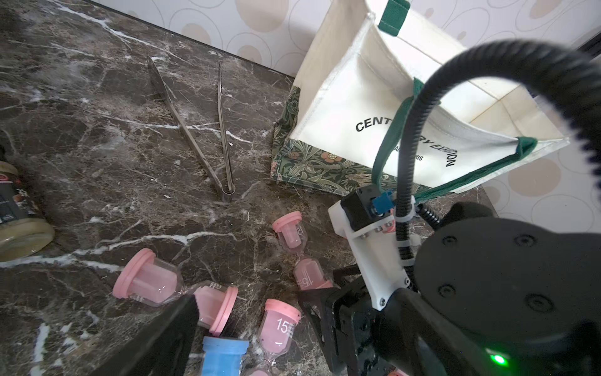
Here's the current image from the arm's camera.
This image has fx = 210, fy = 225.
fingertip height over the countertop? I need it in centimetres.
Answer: 18.0
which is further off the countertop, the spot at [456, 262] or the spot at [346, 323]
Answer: spot at [456, 262]
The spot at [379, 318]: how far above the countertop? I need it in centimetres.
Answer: 12.3
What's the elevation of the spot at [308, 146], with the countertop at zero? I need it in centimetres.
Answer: 8.0
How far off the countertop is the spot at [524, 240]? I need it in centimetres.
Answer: 23.5
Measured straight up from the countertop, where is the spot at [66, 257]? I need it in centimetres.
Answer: 0.0
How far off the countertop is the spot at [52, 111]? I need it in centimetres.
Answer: 0.0
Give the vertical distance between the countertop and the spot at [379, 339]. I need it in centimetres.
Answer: 11.8
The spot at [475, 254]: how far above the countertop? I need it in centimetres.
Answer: 22.0
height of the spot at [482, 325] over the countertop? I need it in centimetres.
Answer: 22.0
